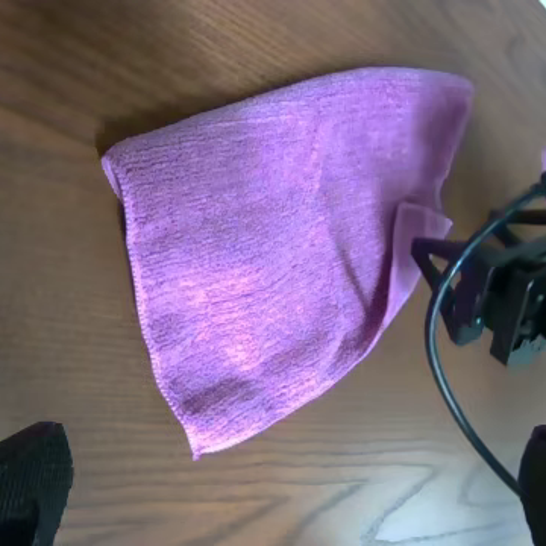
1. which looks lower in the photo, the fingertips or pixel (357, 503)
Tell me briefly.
Pixel (357, 503) is lower in the photo.
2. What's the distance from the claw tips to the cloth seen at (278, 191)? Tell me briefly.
Looks like 23.5 centimetres.
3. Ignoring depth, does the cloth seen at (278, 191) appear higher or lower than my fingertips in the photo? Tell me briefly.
In the photo, the cloth seen at (278, 191) appears higher than the fingertips.
